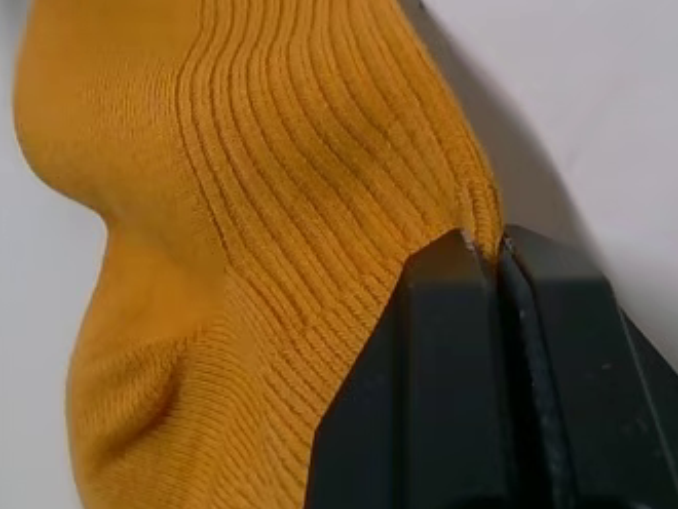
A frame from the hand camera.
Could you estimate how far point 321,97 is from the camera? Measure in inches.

4.6

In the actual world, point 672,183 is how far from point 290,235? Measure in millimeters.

54

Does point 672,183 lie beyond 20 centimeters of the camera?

no

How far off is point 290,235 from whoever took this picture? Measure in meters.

0.118

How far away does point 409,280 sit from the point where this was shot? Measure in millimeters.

79

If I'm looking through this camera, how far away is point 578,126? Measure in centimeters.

10.7

